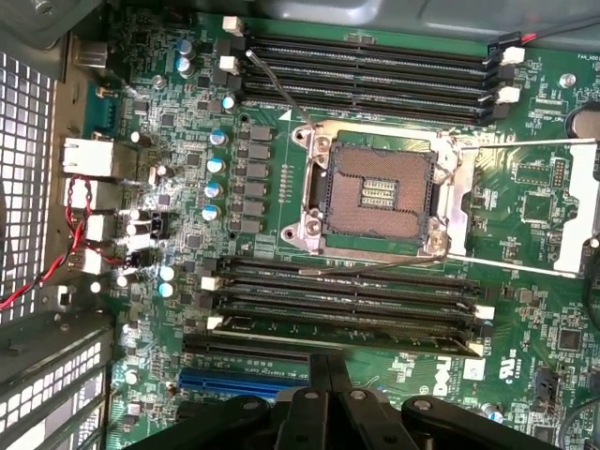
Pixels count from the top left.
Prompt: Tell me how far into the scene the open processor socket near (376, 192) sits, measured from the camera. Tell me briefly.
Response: It's about 0.210 m away.

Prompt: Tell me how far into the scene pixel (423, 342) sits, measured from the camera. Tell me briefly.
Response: It's about 0.196 m away.

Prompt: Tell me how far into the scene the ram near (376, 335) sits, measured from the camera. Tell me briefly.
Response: It's about 0.199 m away.

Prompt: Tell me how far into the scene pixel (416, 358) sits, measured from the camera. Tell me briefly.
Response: It's about 0.215 m away.

